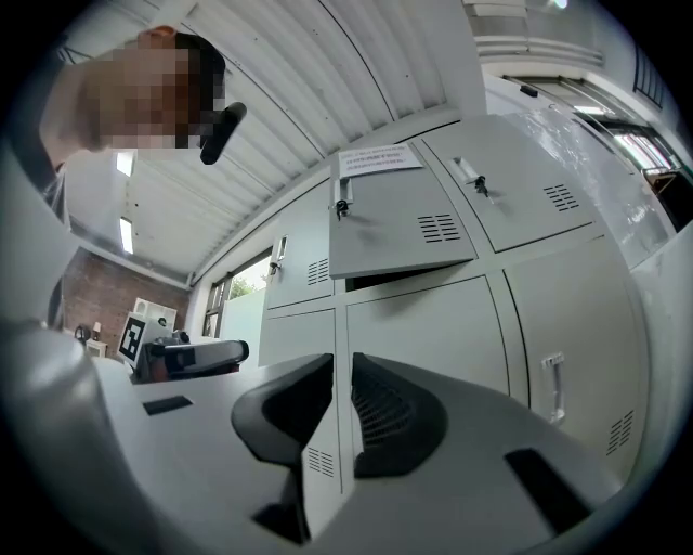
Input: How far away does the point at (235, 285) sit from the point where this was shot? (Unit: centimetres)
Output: approx. 280.2 centimeters
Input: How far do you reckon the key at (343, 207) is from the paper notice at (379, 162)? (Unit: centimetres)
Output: approx. 21.3 centimeters
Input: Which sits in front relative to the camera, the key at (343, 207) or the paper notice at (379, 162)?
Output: the key
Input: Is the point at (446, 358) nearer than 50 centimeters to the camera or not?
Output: yes
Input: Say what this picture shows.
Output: A wide-angle view from a gripper with two black fingertips facing a bank of light grey metal lockers, with a person at the upper left.
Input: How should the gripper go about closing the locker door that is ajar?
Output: Push its front gently until shut.
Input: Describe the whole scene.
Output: A gripper with black fingertips points at a set of light grey lockers, one of which is slightly open and has a paper notice on it. A person with a blurred face is at the upper left, under a white ribbed ceiling. In the background there are lights, a window and a brick wall.
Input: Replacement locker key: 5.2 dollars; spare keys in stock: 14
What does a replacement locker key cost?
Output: 5.2 dollars
